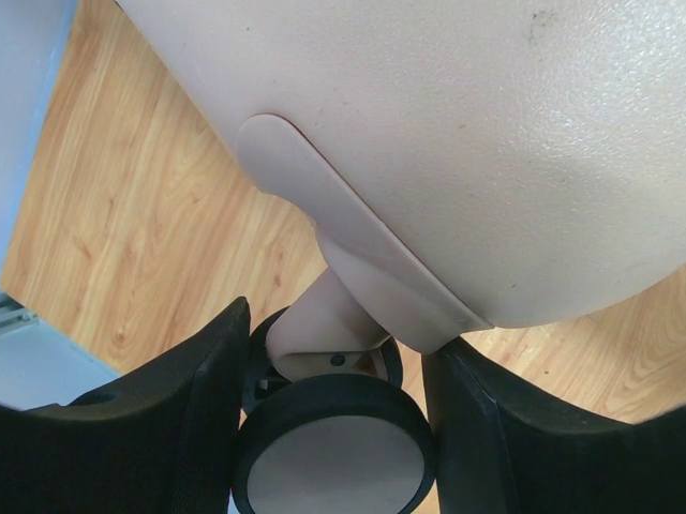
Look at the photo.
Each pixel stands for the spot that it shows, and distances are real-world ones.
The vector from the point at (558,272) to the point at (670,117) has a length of three centimetres.
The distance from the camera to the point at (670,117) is eight centimetres.
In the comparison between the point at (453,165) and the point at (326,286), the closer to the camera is the point at (453,165).
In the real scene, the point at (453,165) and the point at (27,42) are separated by forty-four centimetres, point to point.
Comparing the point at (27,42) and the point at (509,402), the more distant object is the point at (27,42).
